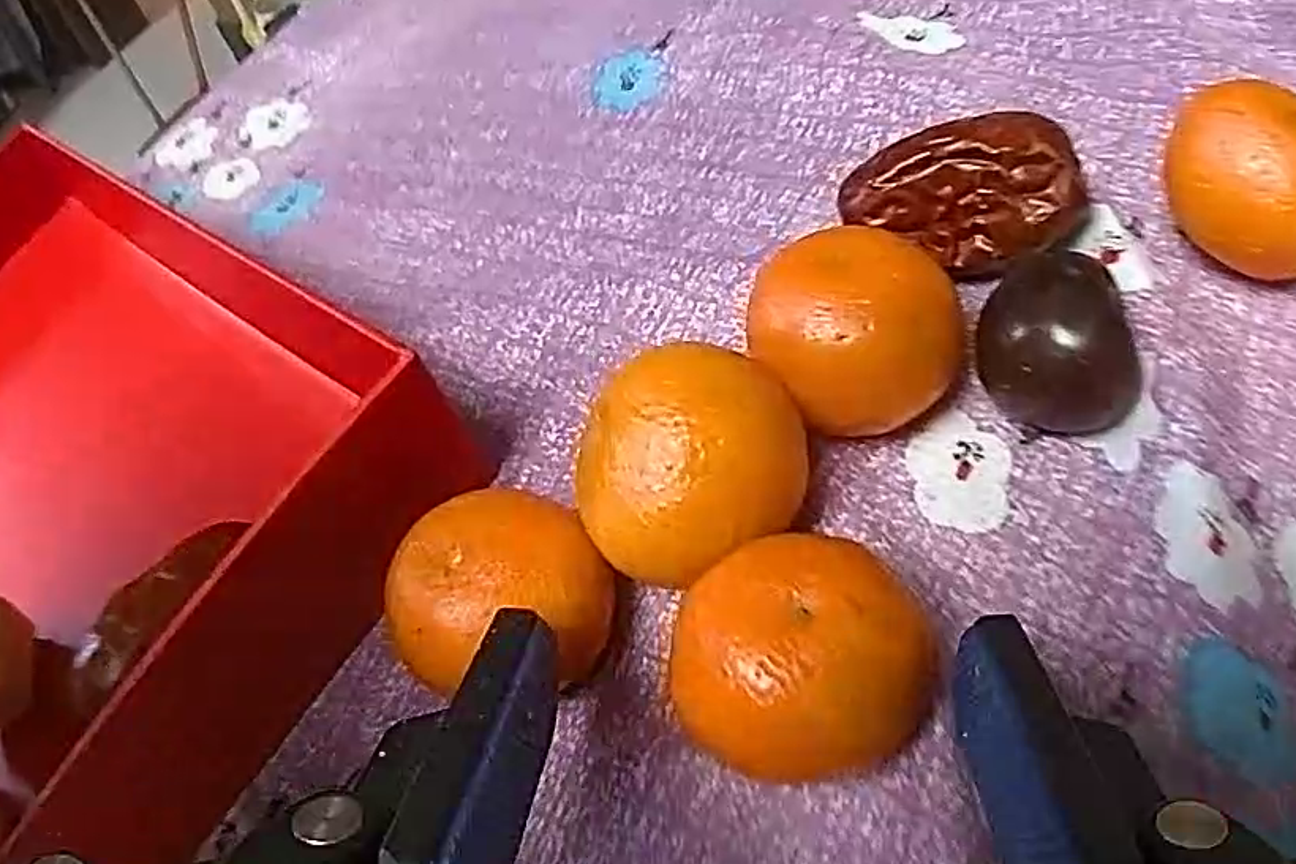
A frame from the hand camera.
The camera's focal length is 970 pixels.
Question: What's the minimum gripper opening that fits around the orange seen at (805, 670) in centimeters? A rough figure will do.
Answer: Just about 3 cm.

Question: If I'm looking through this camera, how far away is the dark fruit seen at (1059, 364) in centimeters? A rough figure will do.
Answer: 14 cm.

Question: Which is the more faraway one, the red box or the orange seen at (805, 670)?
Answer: That's the red box.

